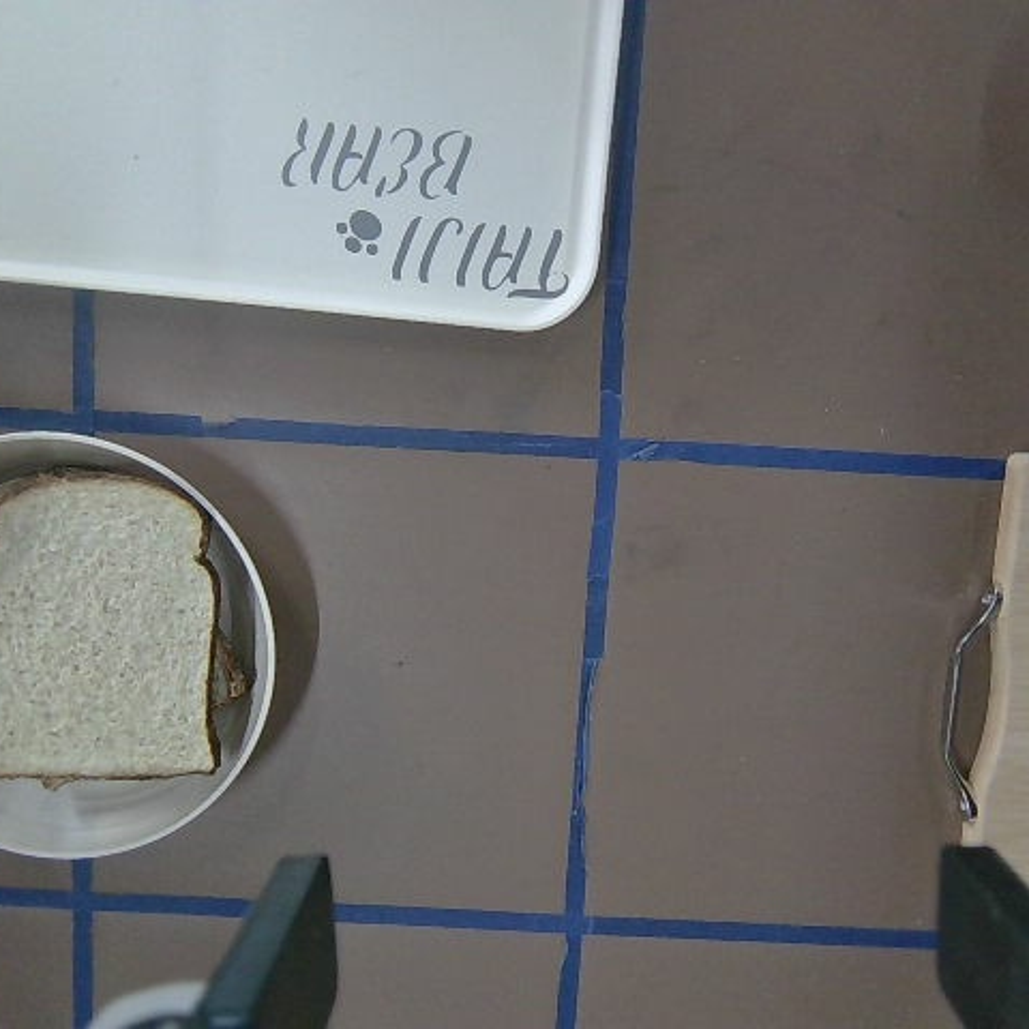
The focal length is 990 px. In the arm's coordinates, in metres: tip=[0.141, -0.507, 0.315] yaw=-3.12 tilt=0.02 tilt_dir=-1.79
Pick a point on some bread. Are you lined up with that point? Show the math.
Bread: at (86, 612)
Where the gripper would land: (579, 590)
Offset right in the image ≈ -0.217 m
Offset up in the image ≈ 0.000 m
Image right, in the arm's axes = (cos(yaw), sin(yaw)) = (cos(-3.12), sin(-3.12)) = (-1.000, -0.022)
Image up, in the arm's axes = (-sin(yaw), cos(yaw)) = (0.022, -1.000)
Move = offset right · image right + offset up · image up = -0.217 · (-1.000, -0.022) + 0.000 · (0.022, -1.000) = (0.217, 0.005) m
Goal = tip + move = (0.141, -0.507) + (0.217, 0.005) = (0.358, -0.502) m
Distance to move = √(0.217² + 0.005²) = 0.217 m
Lined up (within 0.02 m)? 0.217 ≥ 0.02, so no
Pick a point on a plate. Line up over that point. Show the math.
Plate: at (82, 819)
Where the gripper would land: (579, 590)
Offset right in the image ≈ -0.241 m
Offset up in the image ≈ -0.108 m
Image right, in the arm's axes = (cos(yaw), sin(yaw)) = (cos(-3.12), sin(-3.12)) = (-1.000, -0.022)
Image up, in the arm's axes = (-sin(yaw), cos(yaw)) = (0.022, -1.000)
Move = offset right · image right + offset up · image up = -0.241 · (-1.000, -0.022) + (-0.108) · (0.022, -1.000) = (0.239, 0.113) m
Goal = tip + move = (0.141, -0.507) + (0.239, 0.113) = (0.380, -0.394) m
Distance to move = √(0.239² + 0.113²) = 0.264 m
Already lined up (within 0.02 m)? 0.264 ≥ 0.02, so no
